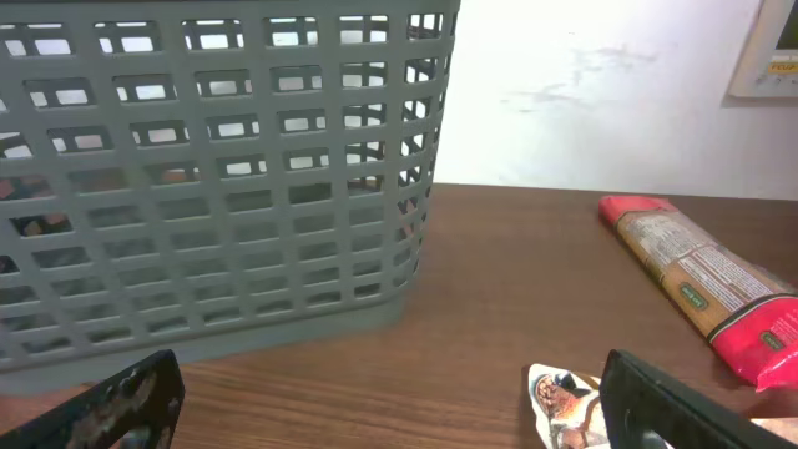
Where does the long biscuit packet at [738, 304] sit laterally compared with the fingertips?
Right: 27.2 centimetres

How far is the basket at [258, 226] from where the fingertips are?
~18.3 centimetres

Estimate the camera's range to the long biscuit packet at [738, 304].
~31.9 centimetres

